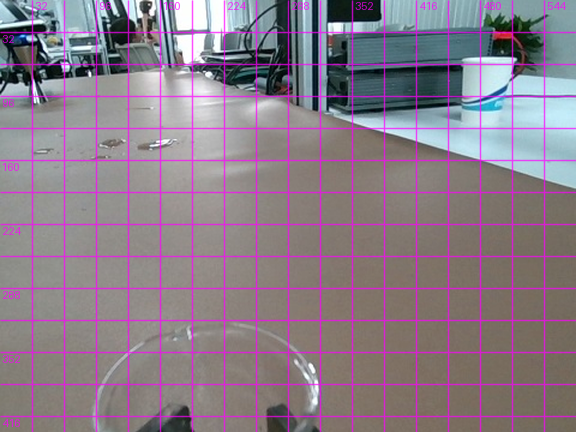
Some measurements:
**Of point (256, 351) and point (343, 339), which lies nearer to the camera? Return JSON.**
{"answer": "point (256, 351)"}

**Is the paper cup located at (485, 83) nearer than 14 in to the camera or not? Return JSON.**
{"answer": false}

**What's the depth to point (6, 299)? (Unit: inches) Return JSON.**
{"answer_in": 9.8}

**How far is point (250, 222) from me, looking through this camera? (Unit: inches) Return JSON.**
{"answer_in": 13.4}

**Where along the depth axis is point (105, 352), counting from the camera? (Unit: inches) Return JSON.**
{"answer_in": 8.0}

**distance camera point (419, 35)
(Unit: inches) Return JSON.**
{"answer_in": 30.7}

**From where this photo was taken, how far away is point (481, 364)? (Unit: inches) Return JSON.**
{"answer_in": 7.6}

